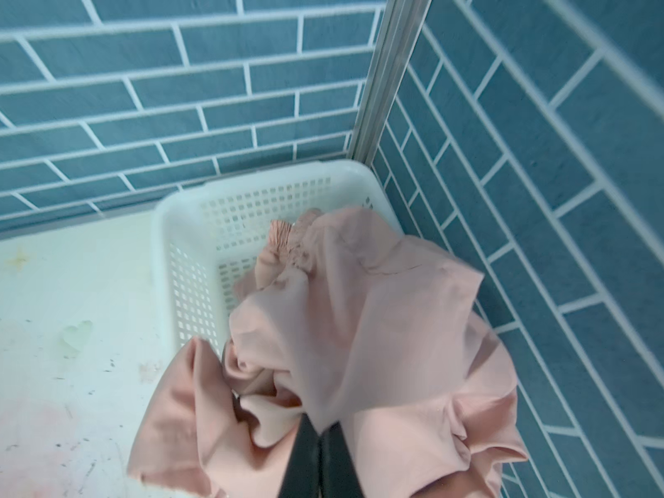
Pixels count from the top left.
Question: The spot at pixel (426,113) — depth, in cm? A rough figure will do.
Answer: The depth is 35 cm.

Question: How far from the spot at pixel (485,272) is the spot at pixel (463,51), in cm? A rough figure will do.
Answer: Roughly 21 cm in a straight line.

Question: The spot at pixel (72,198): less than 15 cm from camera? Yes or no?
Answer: no

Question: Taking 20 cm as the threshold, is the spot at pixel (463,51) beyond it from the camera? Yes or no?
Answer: yes

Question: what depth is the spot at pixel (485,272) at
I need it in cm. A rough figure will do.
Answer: Depth: 31 cm.

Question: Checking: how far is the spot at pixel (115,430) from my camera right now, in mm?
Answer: Somewhere near 293 mm.

